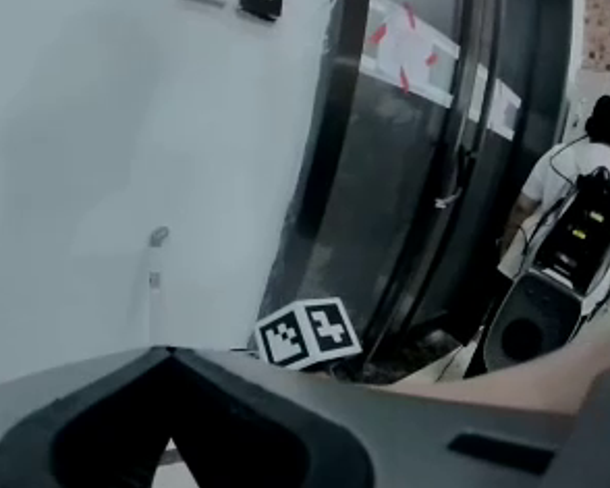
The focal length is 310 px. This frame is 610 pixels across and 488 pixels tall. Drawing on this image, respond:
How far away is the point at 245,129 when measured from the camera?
0.557 m

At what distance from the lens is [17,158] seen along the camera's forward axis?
31.3 centimetres

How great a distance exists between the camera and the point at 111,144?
405 millimetres

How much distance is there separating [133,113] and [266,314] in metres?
0.578

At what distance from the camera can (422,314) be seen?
198.2 cm

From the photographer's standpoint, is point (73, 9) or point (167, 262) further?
point (167, 262)

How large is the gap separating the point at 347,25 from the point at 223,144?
34.4 cm

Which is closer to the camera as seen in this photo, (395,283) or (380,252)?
(380,252)

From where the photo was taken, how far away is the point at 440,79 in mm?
1207

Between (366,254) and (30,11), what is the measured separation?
4.242 ft

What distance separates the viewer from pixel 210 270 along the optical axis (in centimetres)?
65.1

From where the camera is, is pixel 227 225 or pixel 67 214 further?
pixel 227 225

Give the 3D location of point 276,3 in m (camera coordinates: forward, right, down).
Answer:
(0.482, -0.015, -0.424)

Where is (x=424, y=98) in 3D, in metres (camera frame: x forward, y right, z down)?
(1.175, 0.476, -0.519)

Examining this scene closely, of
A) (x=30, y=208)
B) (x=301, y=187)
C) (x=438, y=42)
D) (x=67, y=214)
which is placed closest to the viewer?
(x=30, y=208)

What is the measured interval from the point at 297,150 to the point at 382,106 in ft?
1.760

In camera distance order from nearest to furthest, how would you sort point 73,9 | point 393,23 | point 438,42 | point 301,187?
point 73,9 → point 301,187 → point 393,23 → point 438,42

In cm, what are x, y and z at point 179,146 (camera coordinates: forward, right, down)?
(48.6, -20.4, -16.7)

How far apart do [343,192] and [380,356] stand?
119.2 cm

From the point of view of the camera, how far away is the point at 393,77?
102.4 centimetres

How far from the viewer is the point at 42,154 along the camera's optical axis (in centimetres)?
33.7

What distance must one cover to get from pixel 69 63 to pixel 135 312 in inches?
19.43

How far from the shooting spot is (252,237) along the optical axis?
0.683 metres
